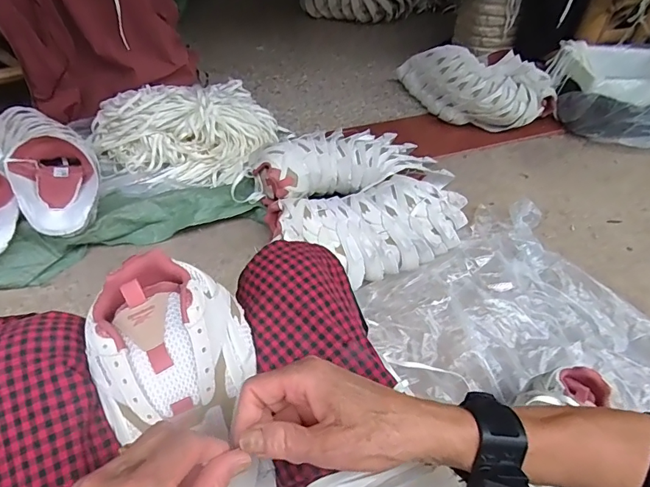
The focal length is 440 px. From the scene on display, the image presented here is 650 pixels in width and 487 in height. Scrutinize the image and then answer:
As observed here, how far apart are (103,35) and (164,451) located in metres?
1.146

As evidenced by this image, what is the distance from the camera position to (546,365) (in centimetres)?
85.4

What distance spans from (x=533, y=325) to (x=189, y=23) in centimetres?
169.3

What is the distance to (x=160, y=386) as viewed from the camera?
345 mm

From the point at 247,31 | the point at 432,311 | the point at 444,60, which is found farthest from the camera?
the point at 247,31

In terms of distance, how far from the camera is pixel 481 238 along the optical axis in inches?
39.85

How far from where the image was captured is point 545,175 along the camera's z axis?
3.905ft

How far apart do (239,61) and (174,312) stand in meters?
1.374

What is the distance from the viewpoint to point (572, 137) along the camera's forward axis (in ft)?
4.294

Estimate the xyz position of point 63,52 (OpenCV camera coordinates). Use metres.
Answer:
(-0.633, -0.463, 1.077)

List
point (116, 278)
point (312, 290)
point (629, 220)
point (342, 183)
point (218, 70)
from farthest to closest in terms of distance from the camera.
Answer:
point (218, 70) → point (629, 220) → point (342, 183) → point (312, 290) → point (116, 278)

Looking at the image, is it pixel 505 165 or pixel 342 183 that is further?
pixel 505 165

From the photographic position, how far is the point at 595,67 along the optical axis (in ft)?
4.452

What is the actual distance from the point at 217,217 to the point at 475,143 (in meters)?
0.787

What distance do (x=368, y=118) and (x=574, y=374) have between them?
2.893 ft

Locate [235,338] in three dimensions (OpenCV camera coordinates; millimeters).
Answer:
(-79, 85, 393)

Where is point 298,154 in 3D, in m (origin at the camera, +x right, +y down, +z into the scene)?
(-0.055, -0.187, 0.940)

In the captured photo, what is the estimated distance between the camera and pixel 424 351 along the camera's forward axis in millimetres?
856

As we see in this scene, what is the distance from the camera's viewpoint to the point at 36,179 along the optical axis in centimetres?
87.3

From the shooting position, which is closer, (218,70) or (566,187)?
(566,187)

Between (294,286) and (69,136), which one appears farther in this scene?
(69,136)

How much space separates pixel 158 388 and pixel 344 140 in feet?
2.534

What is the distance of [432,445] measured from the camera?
10.94 inches
